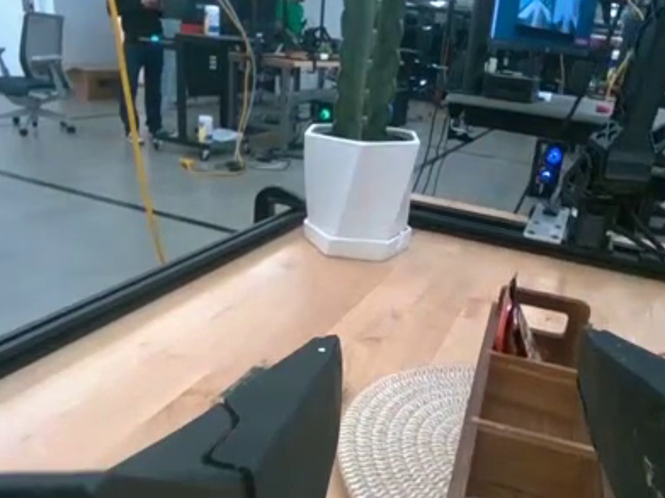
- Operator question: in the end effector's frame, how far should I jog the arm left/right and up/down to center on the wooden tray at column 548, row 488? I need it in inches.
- In the tool frame, pointing the fingers straight at the wooden tray at column 548, row 488 calls for a shift of 2.6 in to the right and 6.6 in down.
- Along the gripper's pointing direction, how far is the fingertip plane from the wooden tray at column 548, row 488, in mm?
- Close to 139 mm.
